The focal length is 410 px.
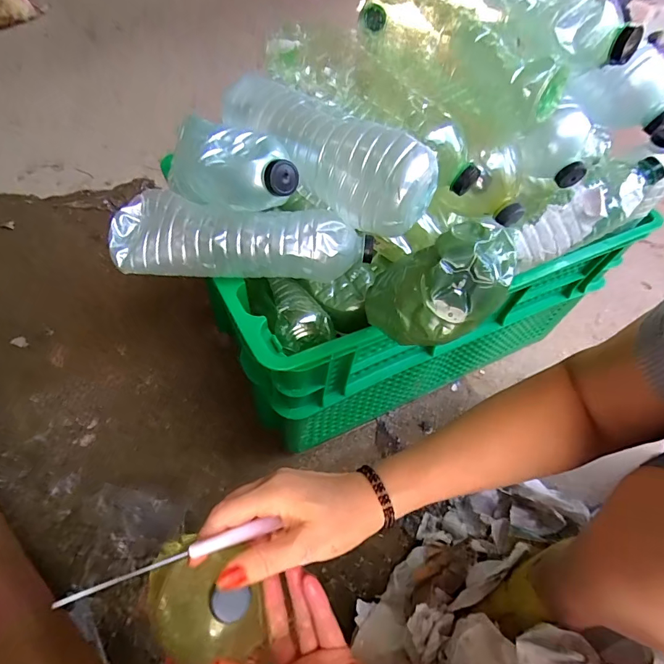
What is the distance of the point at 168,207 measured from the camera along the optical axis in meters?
0.438

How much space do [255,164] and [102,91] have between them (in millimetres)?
1391

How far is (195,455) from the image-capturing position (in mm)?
656

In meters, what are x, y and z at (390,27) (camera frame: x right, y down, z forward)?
(0.072, -0.378, 0.513)

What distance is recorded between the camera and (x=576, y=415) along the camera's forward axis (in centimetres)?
34.6

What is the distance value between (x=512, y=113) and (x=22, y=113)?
4.744 ft

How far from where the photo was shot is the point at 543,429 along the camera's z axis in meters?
0.348

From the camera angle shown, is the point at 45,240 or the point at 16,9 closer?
the point at 45,240

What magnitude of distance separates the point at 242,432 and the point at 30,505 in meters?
0.317

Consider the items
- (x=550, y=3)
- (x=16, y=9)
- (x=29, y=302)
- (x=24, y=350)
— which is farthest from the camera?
(x=16, y=9)

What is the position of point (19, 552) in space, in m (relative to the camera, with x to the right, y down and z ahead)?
(-0.353, 0.249, 0.454)

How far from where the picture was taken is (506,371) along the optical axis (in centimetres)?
82.5

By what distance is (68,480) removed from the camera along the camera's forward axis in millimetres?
601

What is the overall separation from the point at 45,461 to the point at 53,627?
296mm

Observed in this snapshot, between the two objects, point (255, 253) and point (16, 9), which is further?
point (16, 9)

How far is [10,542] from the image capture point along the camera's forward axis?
0.458 metres

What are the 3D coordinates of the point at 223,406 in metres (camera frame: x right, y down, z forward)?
(-0.187, 0.129, 0.702)

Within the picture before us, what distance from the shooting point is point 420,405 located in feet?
2.464

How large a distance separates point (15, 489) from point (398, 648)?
0.582 meters

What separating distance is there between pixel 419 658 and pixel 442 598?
7.3 cm

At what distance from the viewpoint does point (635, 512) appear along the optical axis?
0.259 metres

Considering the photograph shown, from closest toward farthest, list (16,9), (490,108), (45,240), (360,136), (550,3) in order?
(360,136)
(550,3)
(490,108)
(45,240)
(16,9)

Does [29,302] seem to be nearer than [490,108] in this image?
No
